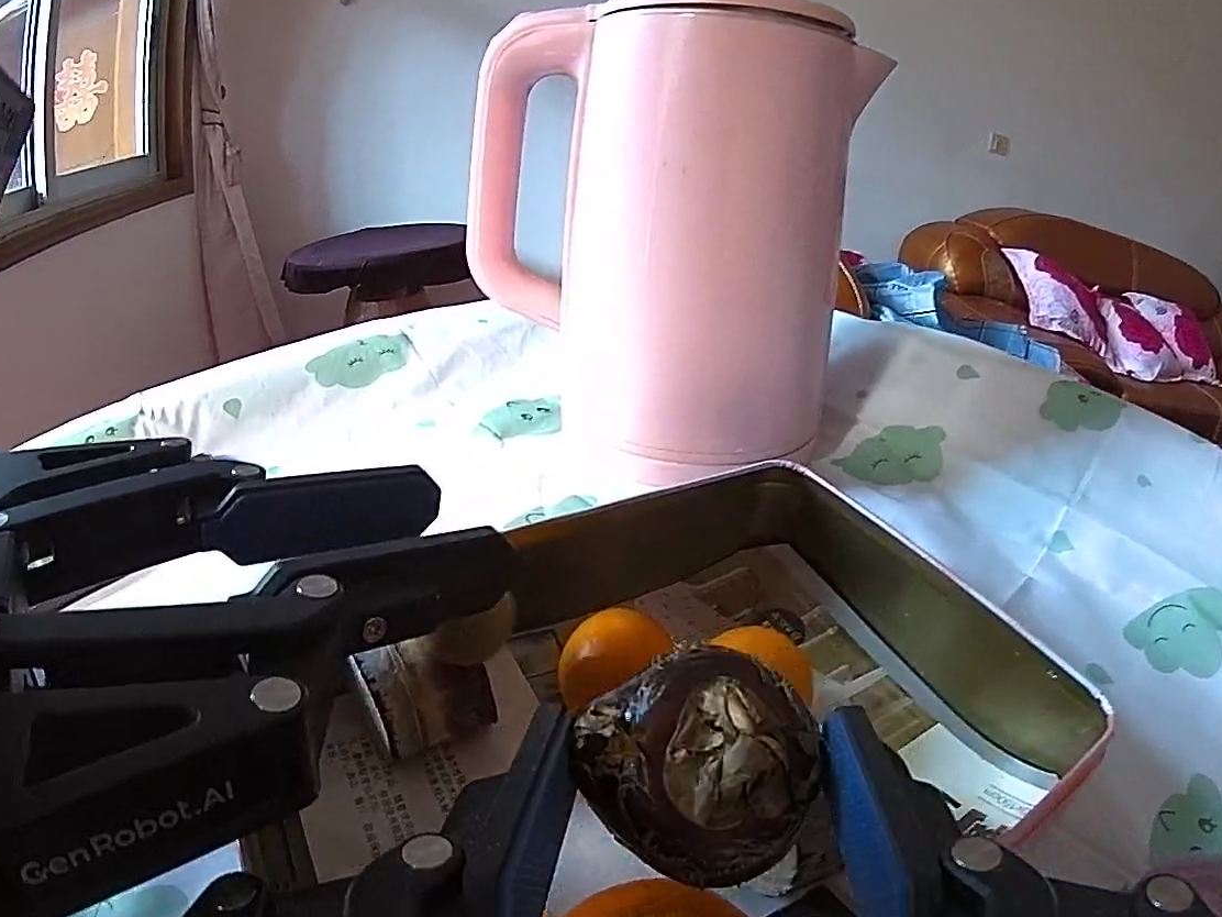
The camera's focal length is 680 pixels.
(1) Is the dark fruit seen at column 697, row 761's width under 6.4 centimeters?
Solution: Yep.
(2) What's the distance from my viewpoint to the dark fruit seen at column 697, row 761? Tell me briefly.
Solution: The dark fruit seen at column 697, row 761 sits about 10 centimeters away.
